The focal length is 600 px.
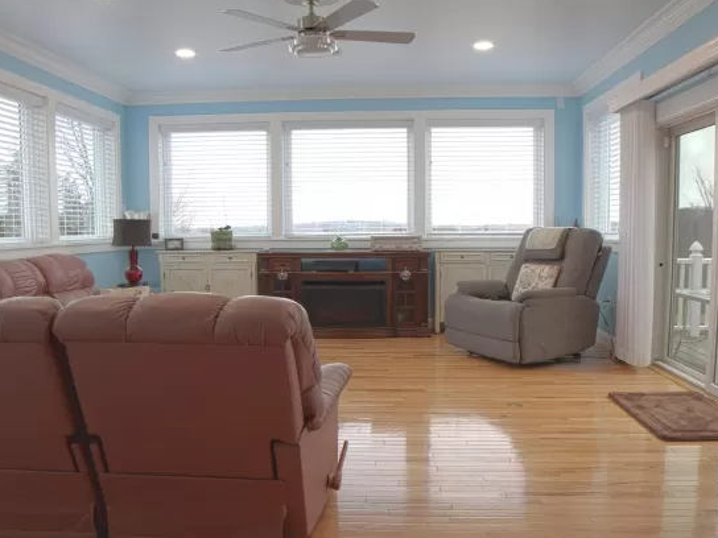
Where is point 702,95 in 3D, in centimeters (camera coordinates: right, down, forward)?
(224, -113, 389)

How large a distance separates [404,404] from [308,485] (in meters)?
1.88

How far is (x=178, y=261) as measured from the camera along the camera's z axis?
21.0 feet

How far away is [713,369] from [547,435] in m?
1.53

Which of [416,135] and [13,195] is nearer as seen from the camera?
[13,195]

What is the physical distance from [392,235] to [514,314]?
2.07 metres

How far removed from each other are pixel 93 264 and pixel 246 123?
222cm

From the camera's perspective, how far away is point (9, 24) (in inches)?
172

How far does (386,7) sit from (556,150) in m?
3.15

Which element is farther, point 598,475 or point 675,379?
point 675,379

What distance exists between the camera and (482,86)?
6382 millimetres

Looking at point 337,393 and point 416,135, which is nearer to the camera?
point 337,393

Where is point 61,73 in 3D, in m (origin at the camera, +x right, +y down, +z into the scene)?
(-2.67, -1.76, 5.38)

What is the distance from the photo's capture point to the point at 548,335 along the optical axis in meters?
4.79

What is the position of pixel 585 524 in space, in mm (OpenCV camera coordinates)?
(870, 981, 2287)

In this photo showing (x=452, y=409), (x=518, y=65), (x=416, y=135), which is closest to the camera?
(x=452, y=409)

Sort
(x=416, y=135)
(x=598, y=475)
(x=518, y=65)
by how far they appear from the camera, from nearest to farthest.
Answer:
(x=598, y=475), (x=518, y=65), (x=416, y=135)

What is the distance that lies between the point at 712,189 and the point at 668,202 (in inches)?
22.5

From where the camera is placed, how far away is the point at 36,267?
449cm

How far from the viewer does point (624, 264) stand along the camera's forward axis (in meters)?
4.87

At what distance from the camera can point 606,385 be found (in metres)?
4.28

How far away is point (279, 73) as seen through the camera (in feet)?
18.9

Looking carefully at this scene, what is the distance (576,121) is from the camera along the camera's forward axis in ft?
21.0
